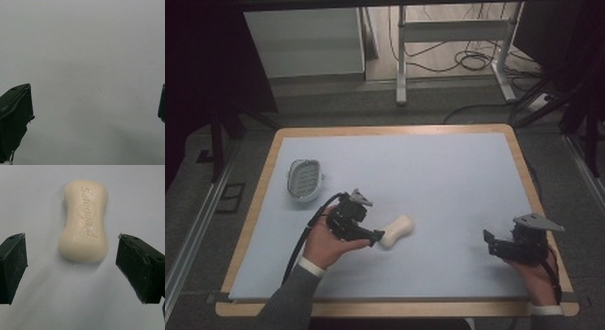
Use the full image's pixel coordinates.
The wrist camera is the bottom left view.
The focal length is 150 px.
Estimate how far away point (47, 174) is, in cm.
19.6
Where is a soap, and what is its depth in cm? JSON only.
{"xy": [85, 223], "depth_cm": 14.9}
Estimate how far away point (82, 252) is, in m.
0.15
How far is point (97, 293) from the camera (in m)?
0.16
